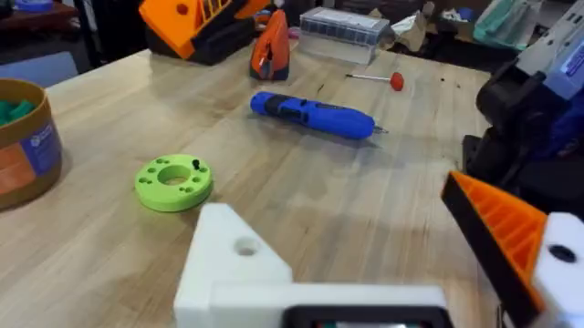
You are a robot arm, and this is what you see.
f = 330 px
pixel (x=195, y=144) depth from viewpoint	0.485 m
pixel (x=46, y=74) camera depth	1.335 m
pixel (x=401, y=251) depth estimate	0.361 m
pixel (x=413, y=108) camera distance	0.643 m
pixel (x=76, y=42) camera distance	2.037 m
